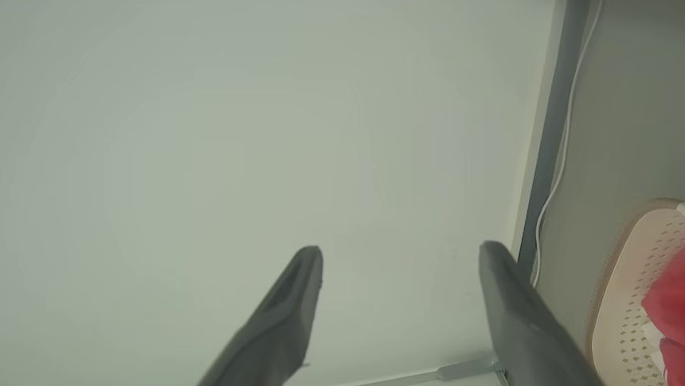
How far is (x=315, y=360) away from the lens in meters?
1.005

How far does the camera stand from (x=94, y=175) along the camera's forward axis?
73.3cm

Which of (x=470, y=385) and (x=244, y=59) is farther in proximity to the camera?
(x=470, y=385)

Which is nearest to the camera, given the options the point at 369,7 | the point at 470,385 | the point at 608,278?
the point at 608,278

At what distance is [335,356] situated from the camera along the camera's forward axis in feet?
3.307

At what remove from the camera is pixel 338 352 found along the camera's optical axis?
3.296ft

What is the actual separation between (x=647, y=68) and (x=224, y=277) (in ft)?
2.824

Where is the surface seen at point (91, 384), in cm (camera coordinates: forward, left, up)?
(95.0, 58.6, -44.7)

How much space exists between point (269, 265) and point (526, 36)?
0.683 m

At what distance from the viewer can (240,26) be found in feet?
2.138

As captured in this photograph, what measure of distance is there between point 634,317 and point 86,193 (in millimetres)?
904

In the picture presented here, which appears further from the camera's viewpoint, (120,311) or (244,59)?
(120,311)

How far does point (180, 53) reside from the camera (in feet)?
2.167

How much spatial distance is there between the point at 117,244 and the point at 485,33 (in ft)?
2.597

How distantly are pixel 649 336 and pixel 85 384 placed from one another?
1.148 m

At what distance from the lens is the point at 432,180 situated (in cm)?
81.4

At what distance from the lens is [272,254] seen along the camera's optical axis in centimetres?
84.8

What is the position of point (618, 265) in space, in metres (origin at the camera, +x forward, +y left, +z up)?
(0.442, -0.341, -0.089)

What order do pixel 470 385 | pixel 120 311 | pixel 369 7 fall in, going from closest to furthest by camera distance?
pixel 369 7, pixel 120 311, pixel 470 385

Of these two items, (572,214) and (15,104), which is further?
(572,214)

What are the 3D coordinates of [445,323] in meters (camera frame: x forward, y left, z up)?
(1.014, -0.271, -0.349)

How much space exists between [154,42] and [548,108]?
709 mm

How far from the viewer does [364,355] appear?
102.2 cm
